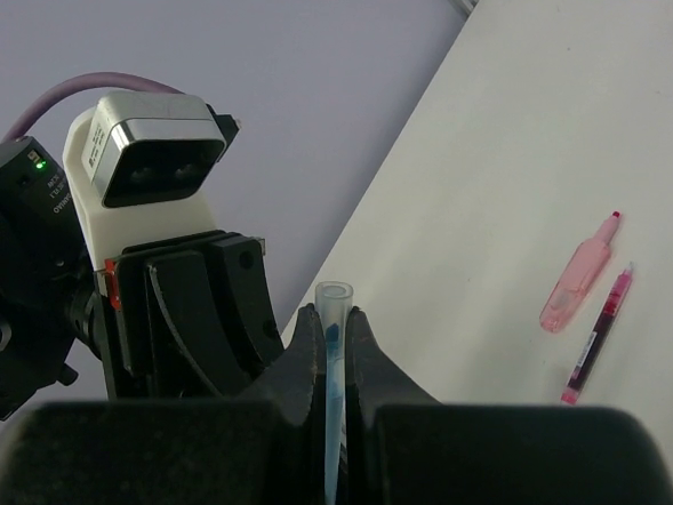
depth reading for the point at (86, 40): 57 cm
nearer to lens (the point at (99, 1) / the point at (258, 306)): the point at (258, 306)
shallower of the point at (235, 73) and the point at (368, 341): the point at (368, 341)
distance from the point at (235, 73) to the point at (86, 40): 19 cm
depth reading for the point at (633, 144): 40 cm
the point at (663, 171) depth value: 37 cm
